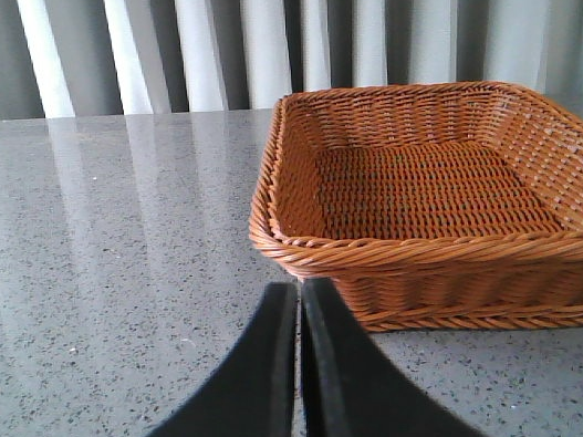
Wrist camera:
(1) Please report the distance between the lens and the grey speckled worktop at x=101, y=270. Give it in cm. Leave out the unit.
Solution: 38.8
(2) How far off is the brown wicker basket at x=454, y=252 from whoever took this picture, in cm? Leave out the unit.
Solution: 25.7
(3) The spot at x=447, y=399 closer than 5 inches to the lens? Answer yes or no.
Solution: no
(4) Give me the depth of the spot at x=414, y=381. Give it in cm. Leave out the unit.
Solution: 27.5
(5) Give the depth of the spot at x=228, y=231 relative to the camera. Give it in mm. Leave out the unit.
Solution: 426
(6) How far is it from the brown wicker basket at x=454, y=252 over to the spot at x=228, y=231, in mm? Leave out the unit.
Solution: 211
